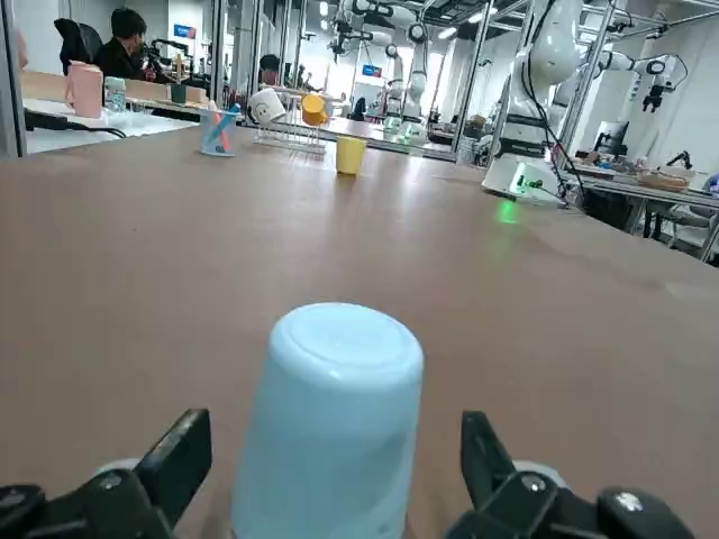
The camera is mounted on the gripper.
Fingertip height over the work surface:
5.7 cm
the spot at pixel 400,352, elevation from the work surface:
8.4 cm
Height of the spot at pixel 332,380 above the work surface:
8.0 cm
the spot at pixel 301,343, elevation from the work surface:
8.4 cm
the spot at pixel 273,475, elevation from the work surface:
3.4 cm
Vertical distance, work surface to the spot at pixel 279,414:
5.9 cm
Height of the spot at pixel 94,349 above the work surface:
0.0 cm
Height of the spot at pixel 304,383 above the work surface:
7.6 cm
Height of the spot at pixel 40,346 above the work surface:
0.0 cm
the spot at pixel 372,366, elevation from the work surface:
8.3 cm
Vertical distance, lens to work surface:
16.1 cm
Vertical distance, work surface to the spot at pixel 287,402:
6.6 cm
